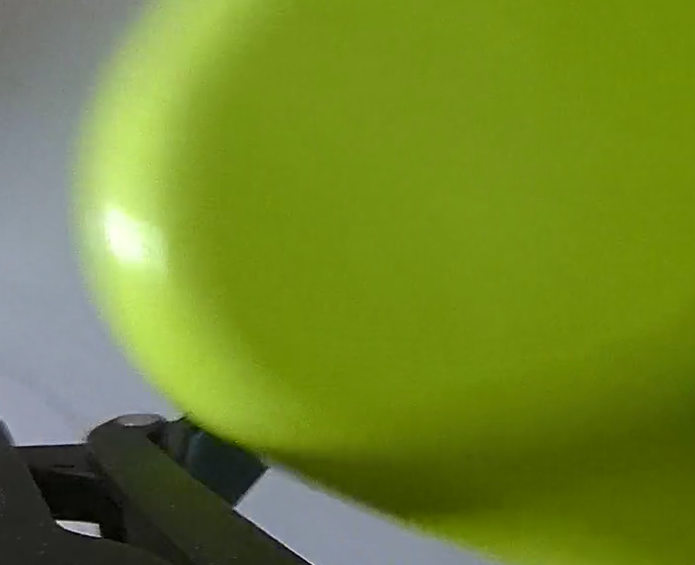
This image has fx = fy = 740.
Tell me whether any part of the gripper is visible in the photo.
Yes, part of a dark gripper shows at the lower left.
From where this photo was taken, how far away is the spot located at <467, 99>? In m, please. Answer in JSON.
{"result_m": 0.133}
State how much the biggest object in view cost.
Can't tell from the photo.
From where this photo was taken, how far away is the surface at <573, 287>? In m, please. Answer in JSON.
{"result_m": 0.136}
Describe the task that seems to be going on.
The gripper seems to be holding or handling a smooth, glossy green object, though the exact task isn't clear.
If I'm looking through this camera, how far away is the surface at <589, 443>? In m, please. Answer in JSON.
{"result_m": 0.135}
